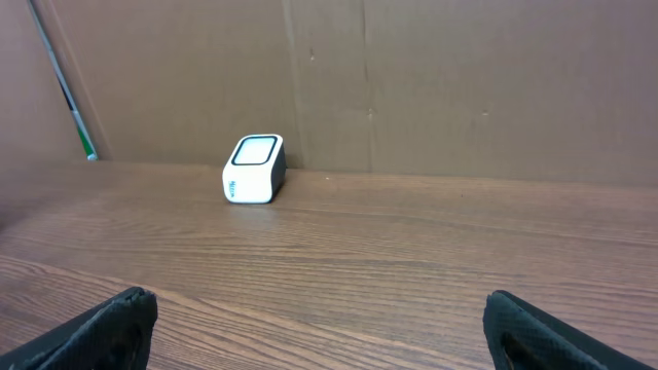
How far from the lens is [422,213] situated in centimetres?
49.7

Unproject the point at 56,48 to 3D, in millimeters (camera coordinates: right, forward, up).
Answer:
(-700, 856, 350)

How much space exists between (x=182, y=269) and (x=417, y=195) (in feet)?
1.20

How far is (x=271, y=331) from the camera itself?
0.32m

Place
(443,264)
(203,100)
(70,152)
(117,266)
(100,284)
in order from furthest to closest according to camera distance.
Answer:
(70,152), (203,100), (117,266), (100,284), (443,264)

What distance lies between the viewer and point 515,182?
21.73 inches

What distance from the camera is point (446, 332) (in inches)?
11.90

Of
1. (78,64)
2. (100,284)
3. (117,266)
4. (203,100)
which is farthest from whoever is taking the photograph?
(78,64)

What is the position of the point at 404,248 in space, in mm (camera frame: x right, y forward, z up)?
(99, 422, -82)

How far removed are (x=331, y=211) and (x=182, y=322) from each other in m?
0.26

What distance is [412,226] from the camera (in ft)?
1.52

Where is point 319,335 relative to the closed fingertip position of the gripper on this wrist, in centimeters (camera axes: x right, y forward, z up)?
(-0.6, 21.9, -10.9)

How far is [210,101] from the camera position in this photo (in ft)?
2.40

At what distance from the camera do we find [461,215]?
0.48m

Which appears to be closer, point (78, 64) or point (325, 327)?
point (325, 327)

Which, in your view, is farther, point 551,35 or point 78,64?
point 78,64

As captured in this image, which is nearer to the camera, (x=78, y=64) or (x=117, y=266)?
(x=117, y=266)

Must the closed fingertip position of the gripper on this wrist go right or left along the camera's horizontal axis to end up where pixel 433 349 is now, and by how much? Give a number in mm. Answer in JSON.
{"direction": "right", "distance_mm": 93}

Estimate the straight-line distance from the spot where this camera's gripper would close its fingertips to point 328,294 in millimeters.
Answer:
280

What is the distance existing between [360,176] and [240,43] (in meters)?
0.35

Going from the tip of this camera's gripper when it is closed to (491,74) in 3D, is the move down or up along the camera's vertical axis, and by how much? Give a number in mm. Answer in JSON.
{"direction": "up", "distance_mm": 203}

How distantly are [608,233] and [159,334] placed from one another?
528 mm

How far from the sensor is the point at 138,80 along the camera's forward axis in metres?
0.79

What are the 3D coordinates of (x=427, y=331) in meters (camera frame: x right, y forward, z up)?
(0.093, 0.306, -0.136)

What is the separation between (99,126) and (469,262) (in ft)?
3.27

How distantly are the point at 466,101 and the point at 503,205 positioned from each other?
0.18 m

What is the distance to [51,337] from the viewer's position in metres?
0.07
